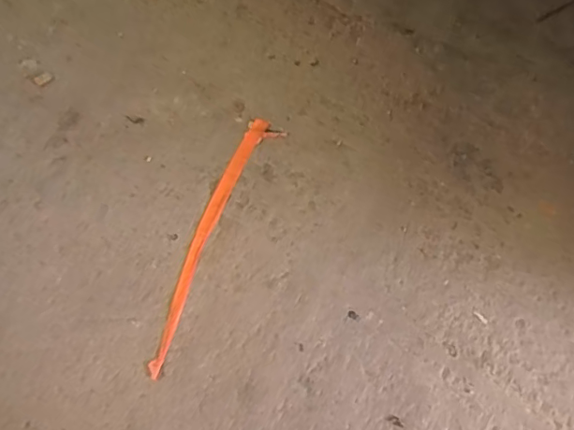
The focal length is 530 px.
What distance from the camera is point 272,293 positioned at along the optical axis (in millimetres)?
620

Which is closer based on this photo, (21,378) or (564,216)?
(21,378)

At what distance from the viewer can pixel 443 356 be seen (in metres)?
0.599

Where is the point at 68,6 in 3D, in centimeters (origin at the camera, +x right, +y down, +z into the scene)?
(-29.8, -28.6, 73.8)

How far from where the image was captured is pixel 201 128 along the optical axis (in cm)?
68.2

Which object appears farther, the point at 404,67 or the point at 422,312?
the point at 404,67

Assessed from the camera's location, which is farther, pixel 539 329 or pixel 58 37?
pixel 58 37

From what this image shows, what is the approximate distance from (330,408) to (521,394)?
0.706 feet

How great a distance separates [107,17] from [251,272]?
408 mm

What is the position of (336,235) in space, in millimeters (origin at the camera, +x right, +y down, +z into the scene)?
(60, 24, 642)

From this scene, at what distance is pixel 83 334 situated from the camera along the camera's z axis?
0.614 meters

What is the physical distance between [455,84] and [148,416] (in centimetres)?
55.7

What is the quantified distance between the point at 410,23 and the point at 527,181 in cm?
26.7

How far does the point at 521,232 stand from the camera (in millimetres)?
647

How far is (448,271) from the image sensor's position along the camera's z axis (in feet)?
2.073

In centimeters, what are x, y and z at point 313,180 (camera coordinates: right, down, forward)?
(3.3, -4.2, 66.2)

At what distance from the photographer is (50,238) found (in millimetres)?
649

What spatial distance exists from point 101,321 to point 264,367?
195 mm

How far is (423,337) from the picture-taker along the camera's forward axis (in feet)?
1.993

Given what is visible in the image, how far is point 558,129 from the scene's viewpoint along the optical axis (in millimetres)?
686

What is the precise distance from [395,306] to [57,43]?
54.2 cm
